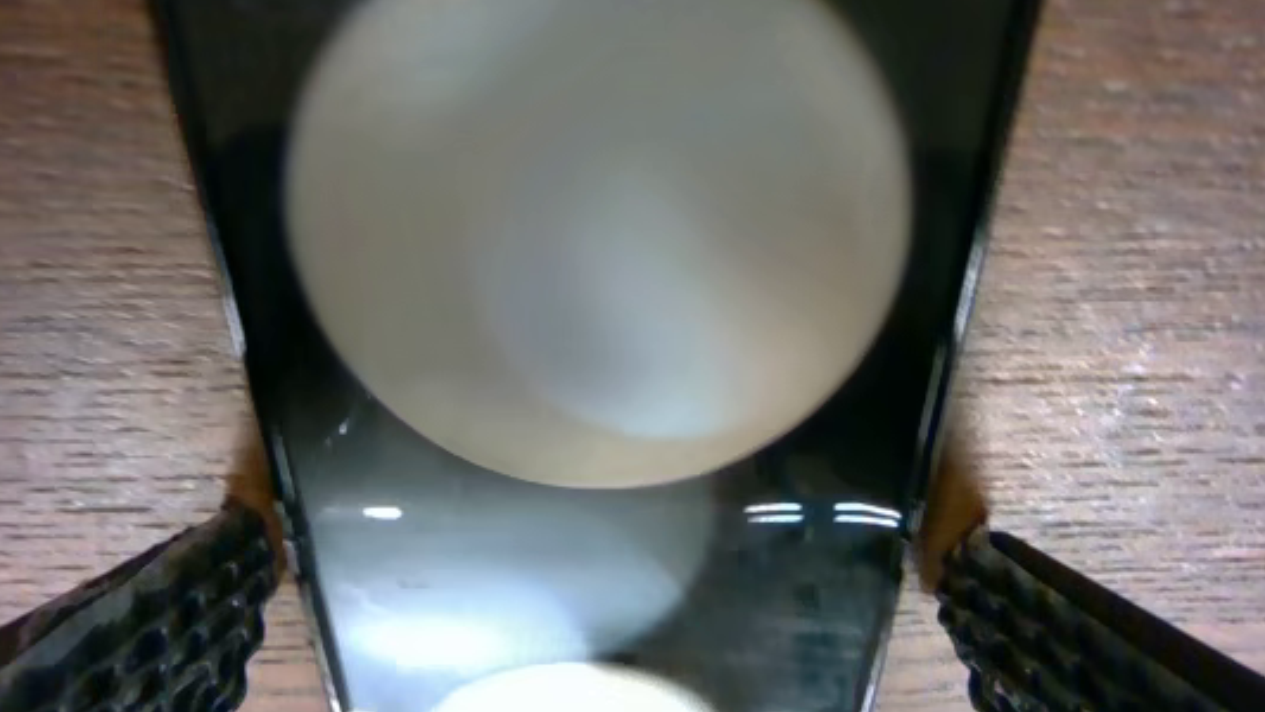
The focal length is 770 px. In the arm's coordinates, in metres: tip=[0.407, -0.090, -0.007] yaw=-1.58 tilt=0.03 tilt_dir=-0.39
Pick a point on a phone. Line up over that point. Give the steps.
Phone: at (701, 589)
Going straight down, the gripper lands at: (617, 564)
Error right in the image ≈ 0.010 m
Error up in the image ≈ -0.005 m
Image right, in the arm's axes = (cos(yaw), sin(yaw)) = (cos(-1.58), sin(-1.58)) = (-0.009, -1.000)
Image up, in the arm's axes = (-sin(yaw), cos(yaw)) = (1.000, -0.009)
Move = error right * image right + error up * image up = 0.010 * (-0.009, -1.000) + (-0.005) * (1.000, -0.009) = (-0.005, -0.010) m
New position = tip + move = (0.407, -0.090) + (-0.005, -0.010) = (0.402, -0.100) m
Distance to move = sqrt((-0.005)^2 + (-0.010)^2) = 0.011 m
Lined up to begin with (within 0.02 m)? 0.011 < 0.02, so yes
